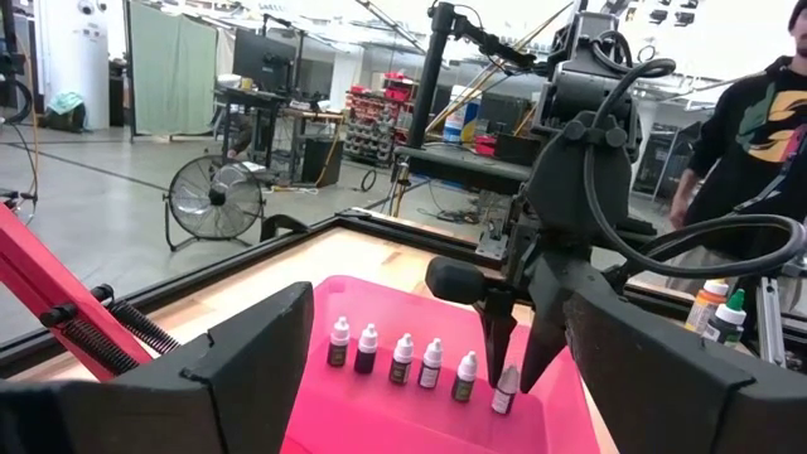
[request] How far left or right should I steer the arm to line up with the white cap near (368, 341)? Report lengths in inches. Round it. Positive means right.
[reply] -2
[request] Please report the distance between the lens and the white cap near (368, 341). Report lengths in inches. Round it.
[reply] 17
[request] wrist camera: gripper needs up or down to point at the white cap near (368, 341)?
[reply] down
